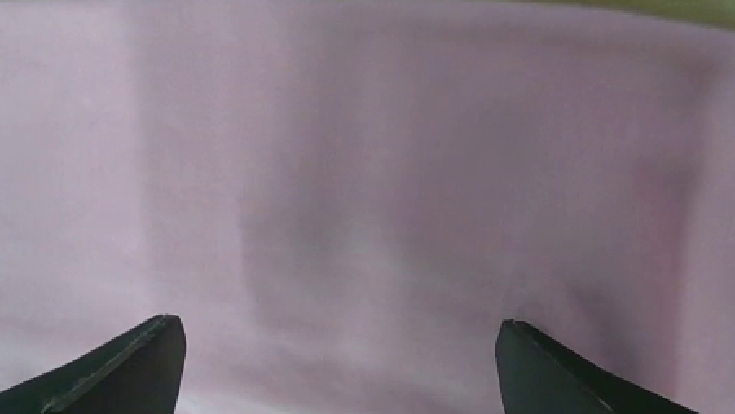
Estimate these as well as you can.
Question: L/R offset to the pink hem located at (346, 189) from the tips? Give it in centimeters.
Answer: 0.2 cm right, approximately.

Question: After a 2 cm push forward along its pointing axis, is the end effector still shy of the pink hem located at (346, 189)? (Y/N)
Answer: Y.

